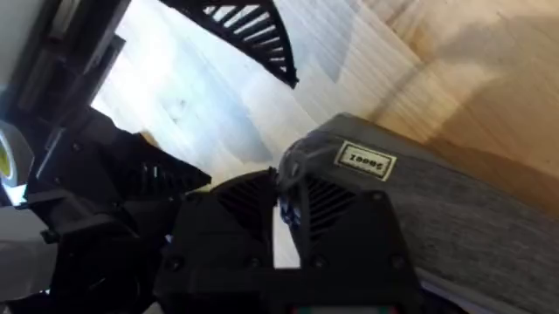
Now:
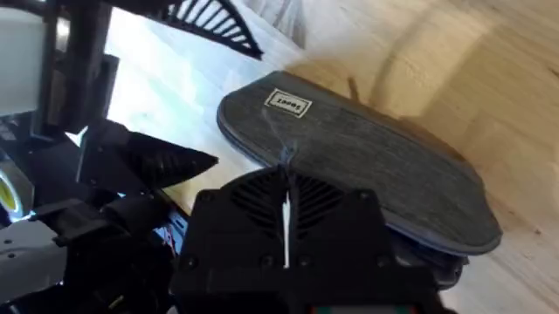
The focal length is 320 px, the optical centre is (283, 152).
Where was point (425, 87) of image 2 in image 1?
out of view
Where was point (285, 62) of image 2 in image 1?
[392, 74]
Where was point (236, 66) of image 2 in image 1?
[317, 66]
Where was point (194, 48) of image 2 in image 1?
hidden
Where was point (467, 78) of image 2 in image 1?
out of view
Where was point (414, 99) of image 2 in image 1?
out of view
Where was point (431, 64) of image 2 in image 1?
out of view
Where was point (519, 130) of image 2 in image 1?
out of view
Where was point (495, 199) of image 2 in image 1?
out of view
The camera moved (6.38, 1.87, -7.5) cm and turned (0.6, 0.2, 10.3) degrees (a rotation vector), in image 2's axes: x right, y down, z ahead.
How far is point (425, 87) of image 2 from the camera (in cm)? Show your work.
Match in image 1: out of view, so can't triangulate
Depth by eye ≈ 25.8 cm
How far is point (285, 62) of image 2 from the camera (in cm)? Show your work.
Match in image 1: (392, 74)
Lens distortion: small
Without the rotation = (392, 74) rotated by (-0.6, -0.2, -10.3) degrees = (375, 60)
Disparity in x = 375 - 285 = 90 px
Pixels from centre = 375 - 283 = 92 px
Depth = (focal length * move right - pixels from centre * move ahead) / disparity = (320 * 6.38 - 92 * (-7.5)) / 90 = (2041.6 - (-690)) / 90 = 2731.6 / 90 = 30.4 cm
